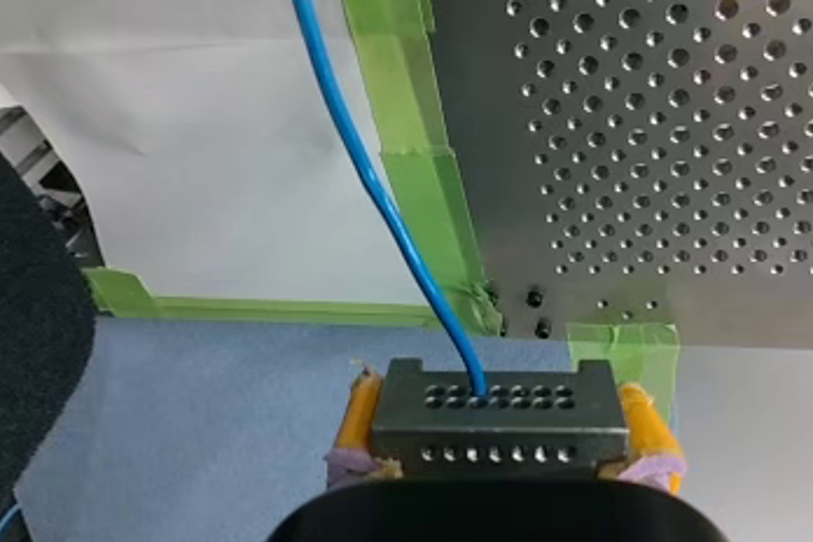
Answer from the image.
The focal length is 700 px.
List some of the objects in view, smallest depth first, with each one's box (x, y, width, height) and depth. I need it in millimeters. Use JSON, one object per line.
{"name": "green tape", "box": [346, 0, 156, 334], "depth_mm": 343}
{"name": "green tape", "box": [568, 322, 112, 99], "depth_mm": 464}
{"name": "green tape", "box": [84, 269, 355, 58], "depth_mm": 563}

